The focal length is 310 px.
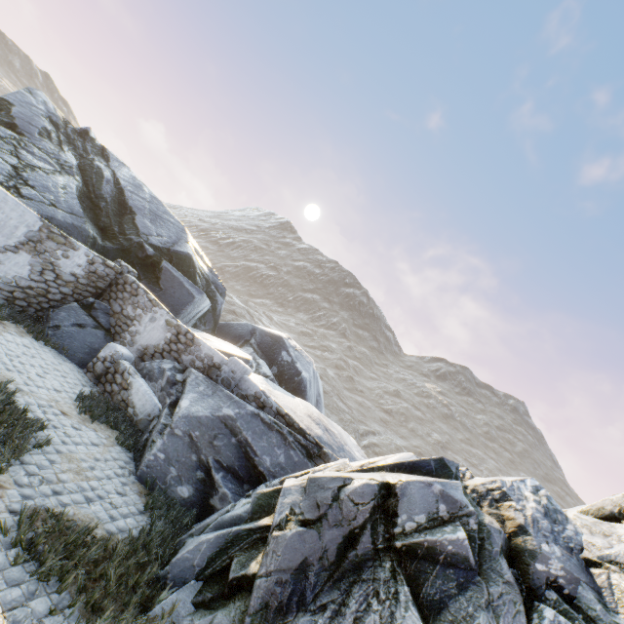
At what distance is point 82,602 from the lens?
393 centimetres

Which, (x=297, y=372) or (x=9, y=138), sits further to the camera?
(x=297, y=372)

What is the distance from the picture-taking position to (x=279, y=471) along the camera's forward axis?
7957 mm

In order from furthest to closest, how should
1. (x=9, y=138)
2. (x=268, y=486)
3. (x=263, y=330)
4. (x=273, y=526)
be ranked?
1. (x=263, y=330)
2. (x=9, y=138)
3. (x=268, y=486)
4. (x=273, y=526)

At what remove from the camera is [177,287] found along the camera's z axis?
14.4m

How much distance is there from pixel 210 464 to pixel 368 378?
202 feet

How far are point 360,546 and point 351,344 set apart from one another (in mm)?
74434

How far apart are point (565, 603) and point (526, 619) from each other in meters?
0.53

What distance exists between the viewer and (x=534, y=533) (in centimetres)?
452

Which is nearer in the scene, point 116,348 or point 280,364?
point 116,348

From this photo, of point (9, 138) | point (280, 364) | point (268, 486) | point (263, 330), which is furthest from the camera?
point (263, 330)

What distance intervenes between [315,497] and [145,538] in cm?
327

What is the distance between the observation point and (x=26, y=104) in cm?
1486

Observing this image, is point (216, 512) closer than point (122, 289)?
Yes

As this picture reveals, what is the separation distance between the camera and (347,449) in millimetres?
14578

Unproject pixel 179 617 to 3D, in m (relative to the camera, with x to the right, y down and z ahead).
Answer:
(-1.88, 4.34, 4.43)

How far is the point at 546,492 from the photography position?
5.56m

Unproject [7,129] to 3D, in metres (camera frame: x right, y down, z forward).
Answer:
(-12.92, -7.75, 13.23)

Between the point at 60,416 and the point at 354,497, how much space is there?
22.2 ft

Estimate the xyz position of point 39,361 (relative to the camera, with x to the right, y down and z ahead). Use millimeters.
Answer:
(-7424, 1341, 8500)

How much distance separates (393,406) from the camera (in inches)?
2275

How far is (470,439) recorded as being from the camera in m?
67.2

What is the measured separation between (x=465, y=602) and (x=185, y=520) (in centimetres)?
547
